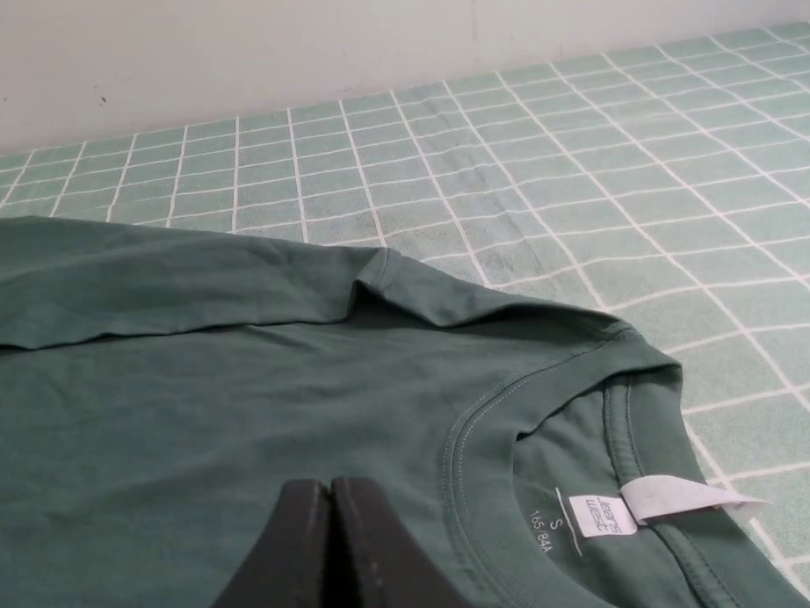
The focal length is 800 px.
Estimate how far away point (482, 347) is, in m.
0.396
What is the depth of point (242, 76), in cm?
76.3
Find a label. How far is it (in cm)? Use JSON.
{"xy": [603, 515], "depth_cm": 29.5}
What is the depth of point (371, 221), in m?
0.545
